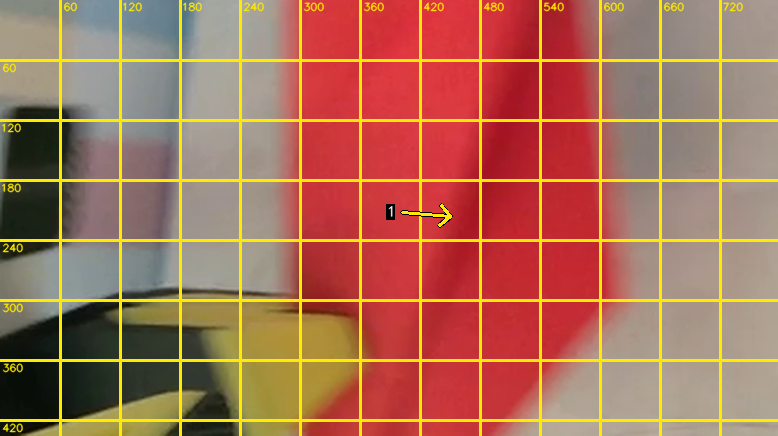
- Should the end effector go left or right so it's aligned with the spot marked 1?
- Left.
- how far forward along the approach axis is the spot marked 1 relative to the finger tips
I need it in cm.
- Around 12.8 centimetres.
